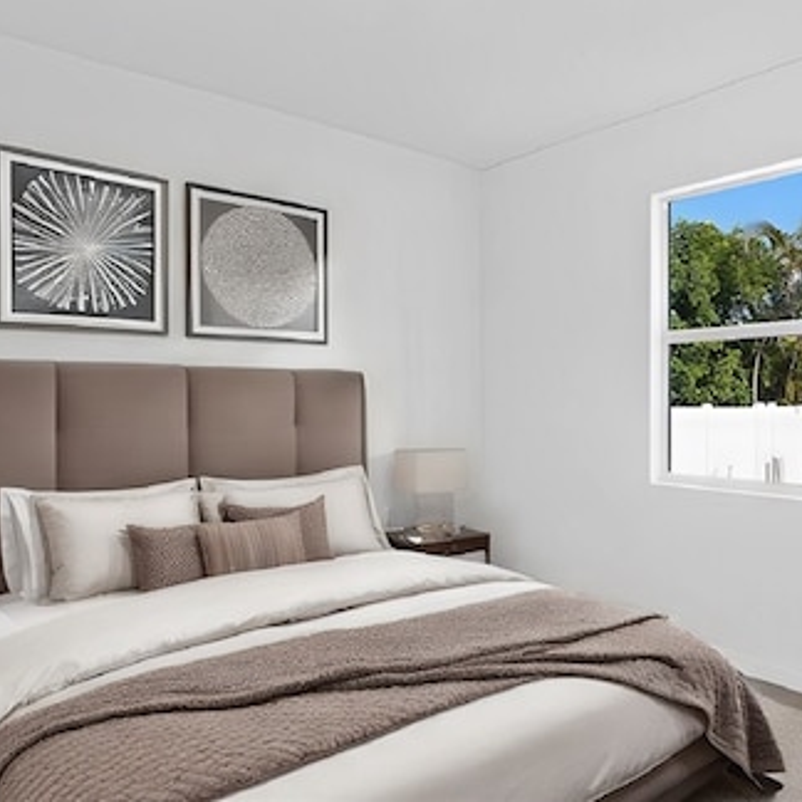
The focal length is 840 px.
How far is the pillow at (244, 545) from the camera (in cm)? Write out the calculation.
Opposite edges: (200, 550), (302, 534)
Real size: about 38.1 cm
Apparent size = sqrt((302 - 200)^2 + (550 - 534)^2) = 103 px
Depth = focal length * real size / apparent size = 840 * 38.1 / 103 = 310.7 cm
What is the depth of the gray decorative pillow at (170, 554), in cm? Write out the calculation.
Opposite edges: (129, 557), (202, 557)
Real size: about 25.3 cm
Apparent size = 202 - 129 = 73 px
Depth = focal length * real size / apparent size = 840 * 25.3 / 73 = 291.1 cm
